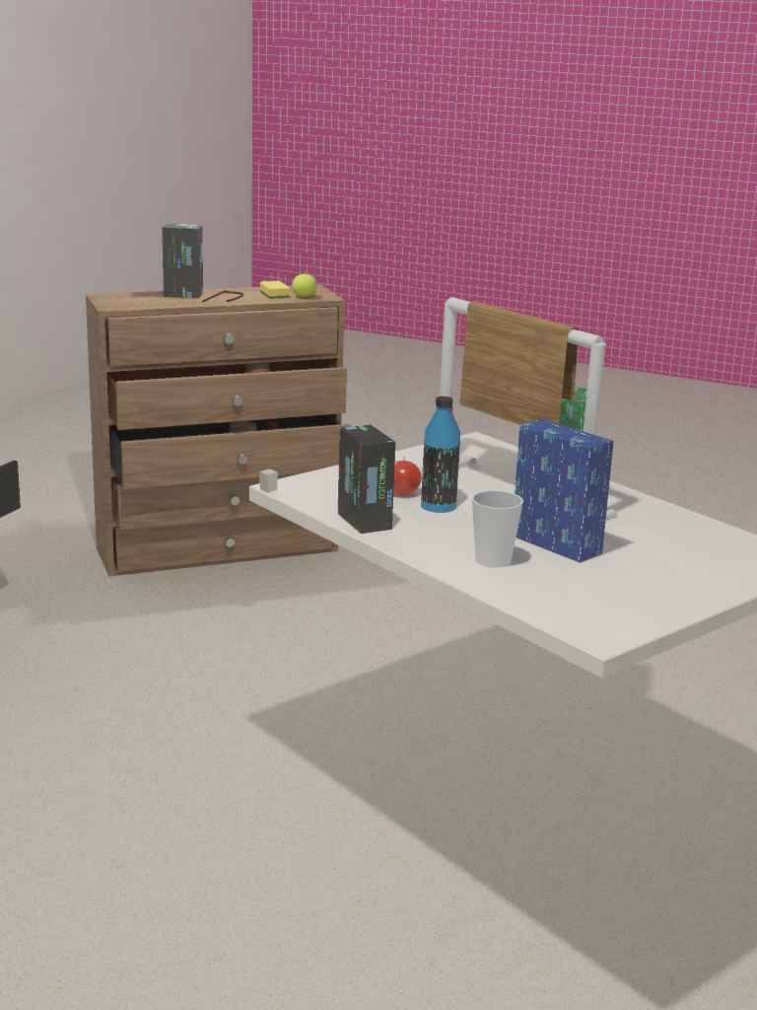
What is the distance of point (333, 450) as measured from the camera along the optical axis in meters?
3.615

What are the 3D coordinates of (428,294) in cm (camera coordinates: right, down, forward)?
(22.6, -95.4, 617.3)

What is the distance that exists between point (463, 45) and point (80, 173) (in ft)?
5.695

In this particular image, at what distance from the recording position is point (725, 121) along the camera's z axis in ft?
17.731

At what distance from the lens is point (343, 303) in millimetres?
3637

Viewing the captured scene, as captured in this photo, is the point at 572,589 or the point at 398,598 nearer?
the point at 572,589

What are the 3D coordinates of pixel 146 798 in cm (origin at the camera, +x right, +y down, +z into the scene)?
(-45.8, 57.9, 268.8)

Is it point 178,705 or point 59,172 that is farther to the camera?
point 59,172

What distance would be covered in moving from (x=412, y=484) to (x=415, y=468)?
30 millimetres

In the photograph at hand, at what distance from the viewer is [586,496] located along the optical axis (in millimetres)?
2204

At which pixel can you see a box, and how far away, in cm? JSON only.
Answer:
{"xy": [563, 488], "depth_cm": 223.5}

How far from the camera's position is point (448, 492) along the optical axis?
242.8cm

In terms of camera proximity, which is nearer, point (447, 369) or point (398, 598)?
point (447, 369)

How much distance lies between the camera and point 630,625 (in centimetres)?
202.9

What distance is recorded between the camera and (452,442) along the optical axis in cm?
239.6

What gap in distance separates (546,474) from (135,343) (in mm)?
1549

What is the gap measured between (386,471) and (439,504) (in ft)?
0.536

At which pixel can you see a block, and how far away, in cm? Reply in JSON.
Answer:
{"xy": [268, 480], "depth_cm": 249.5}

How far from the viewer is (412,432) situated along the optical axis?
16.264 feet
